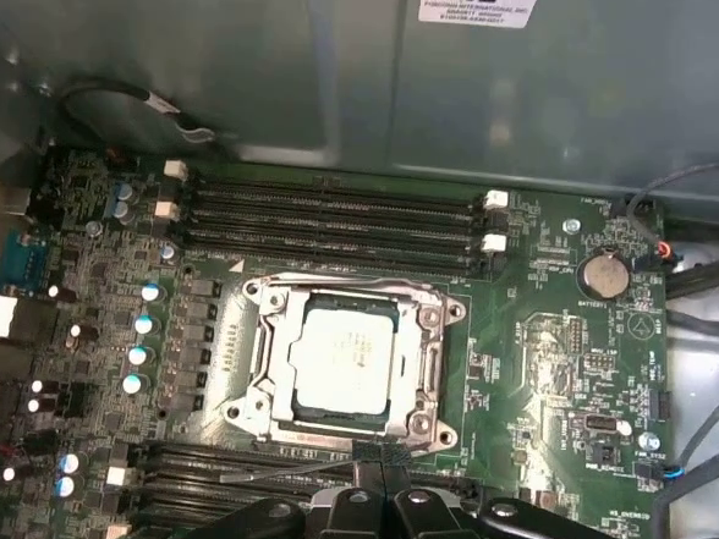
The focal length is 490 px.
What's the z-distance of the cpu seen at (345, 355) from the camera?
8.4 in.
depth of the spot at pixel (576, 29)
5.5 in.
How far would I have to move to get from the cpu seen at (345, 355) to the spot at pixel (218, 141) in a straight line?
4.7 in.
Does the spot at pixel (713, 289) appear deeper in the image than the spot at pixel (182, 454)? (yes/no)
Yes.
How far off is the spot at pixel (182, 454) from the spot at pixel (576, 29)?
8.6 in.
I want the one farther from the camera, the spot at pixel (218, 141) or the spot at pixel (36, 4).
The spot at pixel (218, 141).
